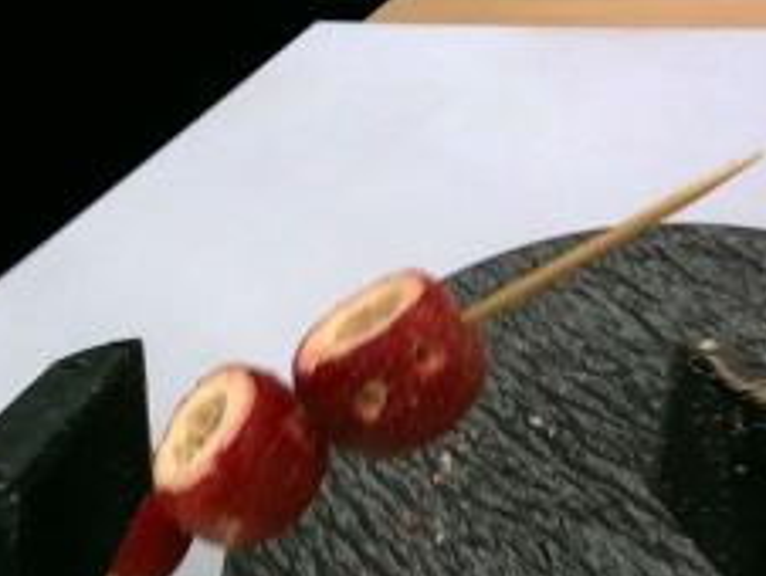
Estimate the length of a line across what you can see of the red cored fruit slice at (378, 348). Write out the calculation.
Actual size: about 2.3 cm
Edges: (348, 299), (432, 438)
Size in pixels = sqrt((432 - 348)^2 + (438 - 299)^2) = 162 px
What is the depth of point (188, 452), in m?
0.11
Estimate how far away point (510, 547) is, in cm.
19.8
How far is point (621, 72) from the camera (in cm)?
35.5
